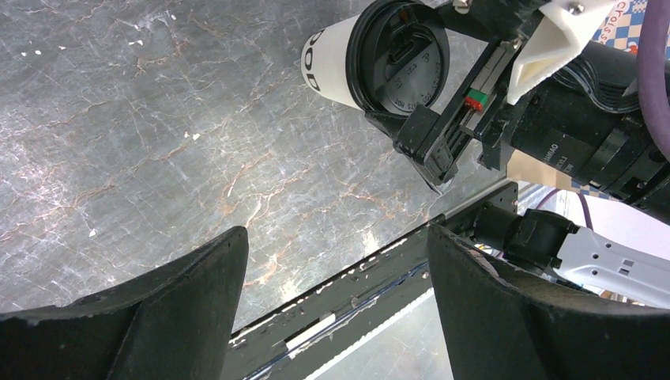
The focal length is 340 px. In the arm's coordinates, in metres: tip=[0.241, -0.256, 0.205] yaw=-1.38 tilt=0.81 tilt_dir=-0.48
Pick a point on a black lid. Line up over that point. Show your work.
Black lid: pixel (398, 43)
Spot straight below the gripper: (219, 162)
Offset right in the image ~ 0.097 m
Offset up in the image ~ 0.091 m
Image right, in the arm's axes = (cos(yaw), sin(yaw)) = (cos(-1.38), sin(-1.38)) = (0.190, -0.982)
Image up, in the arm's axes = (-sin(yaw), cos(yaw)) = (0.982, 0.190)
Move = offset right * image right + offset up * image up = 0.097 * (0.190, -0.982) + 0.091 * (0.982, 0.190) = (0.108, -0.078) m
Target = tip + move = (0.241, -0.256) + (0.108, -0.078) = (0.349, -0.334) m
Length of the move = sqrt(0.108**2 + (-0.078)**2) = 0.133 m
Lined up before moving (within 0.02 m)? 0.133 >= 0.02, so no
